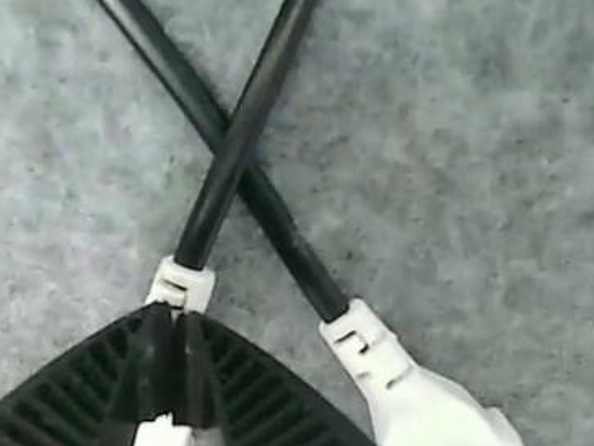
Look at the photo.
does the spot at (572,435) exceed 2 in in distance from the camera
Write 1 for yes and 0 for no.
1
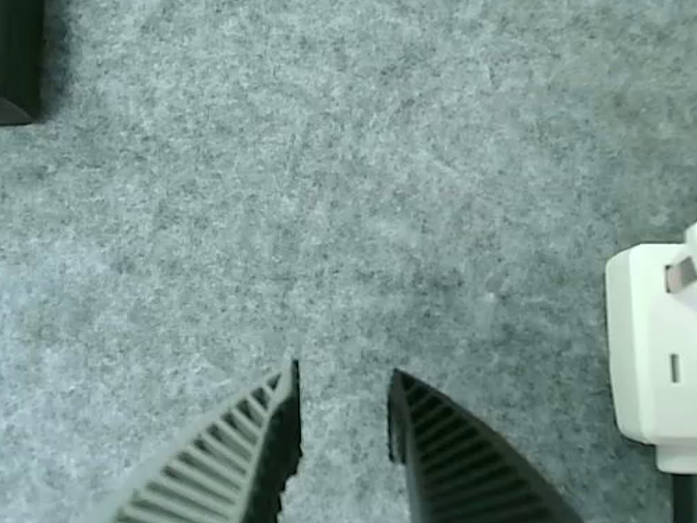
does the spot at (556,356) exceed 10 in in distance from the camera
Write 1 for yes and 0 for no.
0
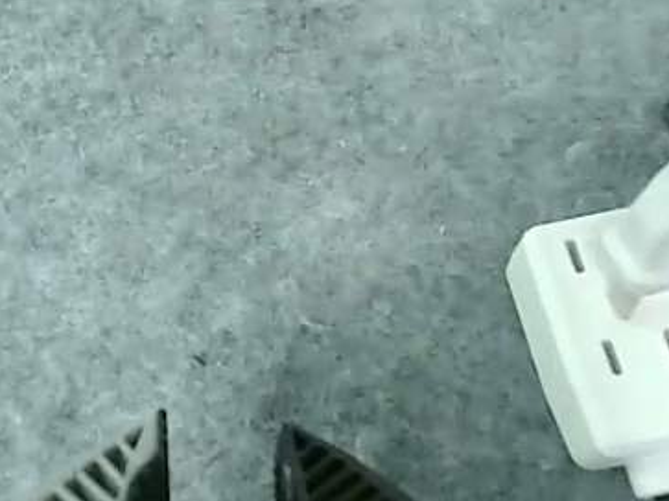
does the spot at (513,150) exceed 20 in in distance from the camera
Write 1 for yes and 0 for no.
0
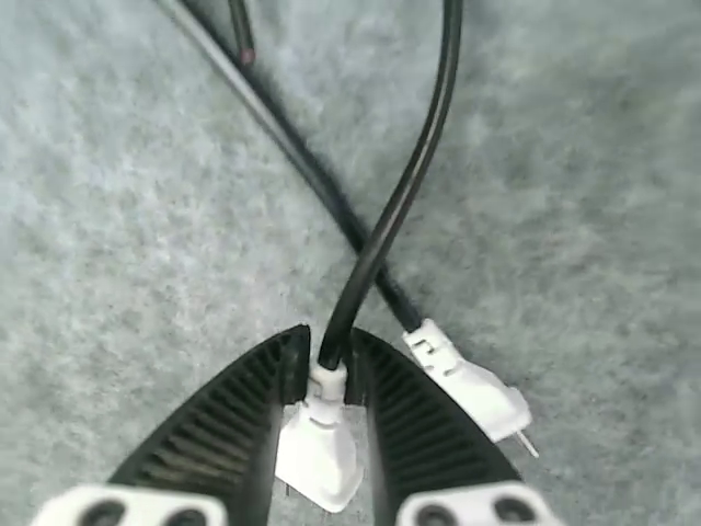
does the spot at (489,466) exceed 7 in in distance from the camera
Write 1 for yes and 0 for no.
0
